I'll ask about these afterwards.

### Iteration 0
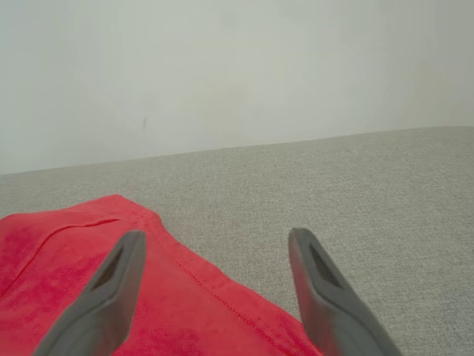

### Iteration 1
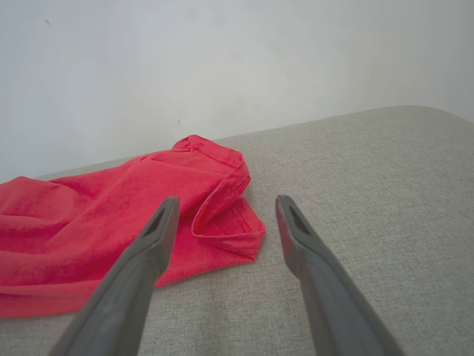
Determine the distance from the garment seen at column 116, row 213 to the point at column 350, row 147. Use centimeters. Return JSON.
{"estimate_cm": 27.7}
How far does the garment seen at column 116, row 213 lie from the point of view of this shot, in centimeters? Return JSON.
{"estimate_cm": 20.8}
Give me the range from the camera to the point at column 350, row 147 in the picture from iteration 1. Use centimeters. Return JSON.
{"estimate_cm": 31.0}
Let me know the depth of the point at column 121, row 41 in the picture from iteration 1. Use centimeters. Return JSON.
{"estimate_cm": 50.4}
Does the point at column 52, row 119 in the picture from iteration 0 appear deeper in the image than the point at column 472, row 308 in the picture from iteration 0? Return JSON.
{"estimate": true}
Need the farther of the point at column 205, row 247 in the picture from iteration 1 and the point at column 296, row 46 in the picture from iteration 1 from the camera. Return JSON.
{"estimate": "point at column 296, row 46 in the picture from iteration 1"}
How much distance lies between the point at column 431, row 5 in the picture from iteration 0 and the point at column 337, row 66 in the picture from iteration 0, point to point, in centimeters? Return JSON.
{"estimate_cm": 15.0}
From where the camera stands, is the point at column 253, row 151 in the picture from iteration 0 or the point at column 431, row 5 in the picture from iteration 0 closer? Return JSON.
{"estimate": "point at column 253, row 151 in the picture from iteration 0"}
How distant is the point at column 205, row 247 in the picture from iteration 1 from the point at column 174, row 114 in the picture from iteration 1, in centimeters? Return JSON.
{"estimate_cm": 45.5}
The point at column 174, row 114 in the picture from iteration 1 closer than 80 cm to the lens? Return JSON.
{"estimate": true}
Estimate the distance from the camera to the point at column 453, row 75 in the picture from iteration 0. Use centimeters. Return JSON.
{"estimate_cm": 59.0}
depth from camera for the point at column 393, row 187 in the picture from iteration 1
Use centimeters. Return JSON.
{"estimate_cm": 23.2}
